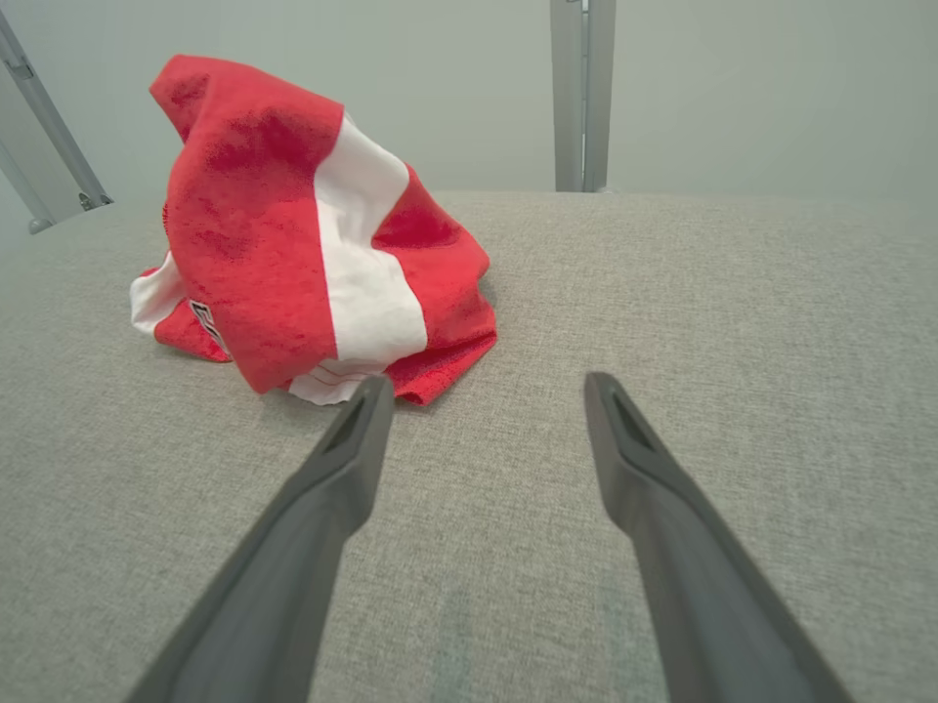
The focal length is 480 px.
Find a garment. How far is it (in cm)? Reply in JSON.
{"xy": [312, 284], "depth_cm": 18.6}
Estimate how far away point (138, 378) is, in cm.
25.6
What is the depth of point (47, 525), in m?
0.196
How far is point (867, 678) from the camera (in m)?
0.121
